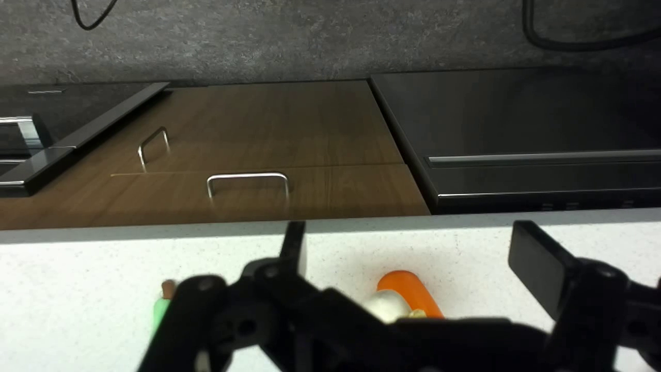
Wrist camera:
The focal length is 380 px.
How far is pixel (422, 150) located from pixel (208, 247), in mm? about 338 millimeters
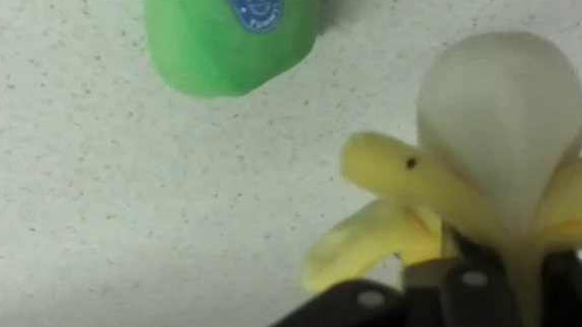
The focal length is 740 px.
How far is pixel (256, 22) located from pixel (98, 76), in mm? about 110 millimeters
